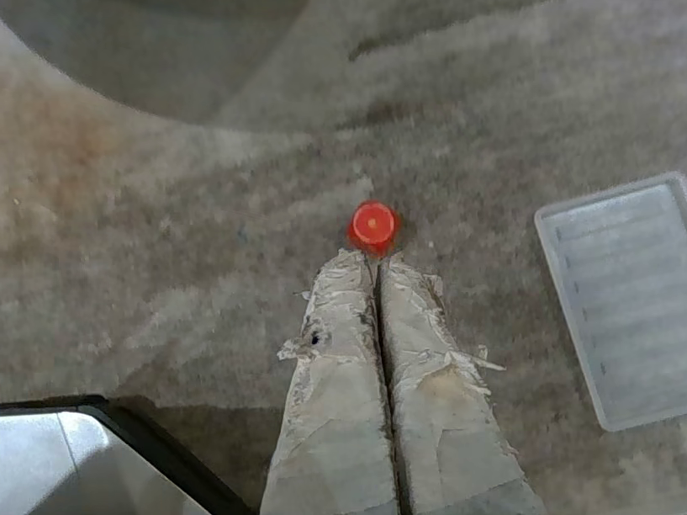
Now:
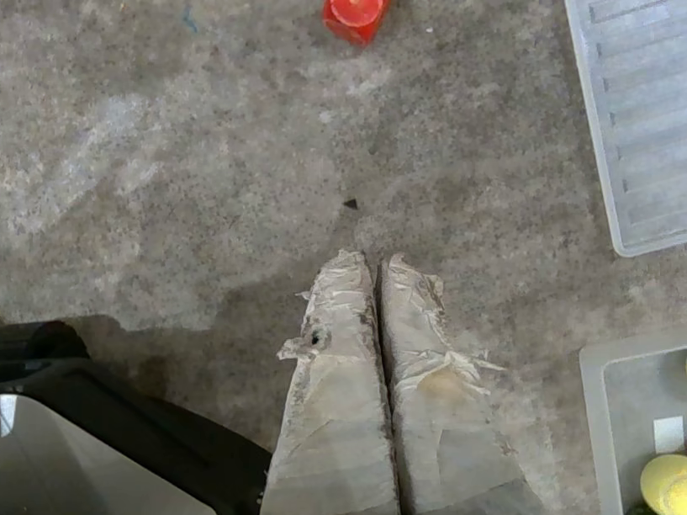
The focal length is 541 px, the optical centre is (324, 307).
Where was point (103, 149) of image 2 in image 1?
[162, 329]
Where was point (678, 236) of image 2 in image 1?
[655, 414]
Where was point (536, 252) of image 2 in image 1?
[531, 425]
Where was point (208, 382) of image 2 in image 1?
out of view
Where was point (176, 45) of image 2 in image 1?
[230, 252]
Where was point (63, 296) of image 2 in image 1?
hidden
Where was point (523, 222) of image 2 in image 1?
[517, 399]
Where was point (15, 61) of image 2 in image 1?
[102, 260]
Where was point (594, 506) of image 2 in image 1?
out of view
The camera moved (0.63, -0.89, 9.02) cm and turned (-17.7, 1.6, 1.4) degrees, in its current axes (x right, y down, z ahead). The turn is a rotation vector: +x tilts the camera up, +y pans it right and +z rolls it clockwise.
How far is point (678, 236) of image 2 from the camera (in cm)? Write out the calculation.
Same point in image 1: (655, 414)
Lens distortion: small
Corrected for the turn = (655, 414) rotated by (17.7, -1.6, -1.4) degrees = (632, 237)
Disparity in x = 632 - 678 = -46 px
Pixels from centre = 632 - 324 = 308 px
Depth = (focal length * move right - pixels from centre * move ahead) / disparity = (541 * 0.63 - 308 * 9.02) / (-46) = (340.83 - 2778.16) / (-46) = -2437.33 / (-46) = 53.0 cm
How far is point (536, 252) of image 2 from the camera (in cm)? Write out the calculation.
Same point in image 1: (531, 425)
Lens distortion: small
Corrected for the turn = (531, 425) rotated by (17.7, -1.6, -1.4) degrees = (511, 251)
Disparity in x = 511 - 536 = -25 px
Pixels from centre = 511 - 324 = 187 px
Depth = (focal length * move right - pixels from centre * move ahead) / disparity = (541 * 0.63 - 187 * 9.02) / (-25) = (340.83 - 1686.74) / (-25) = -1345.91 / (-25) = 53.8 cm
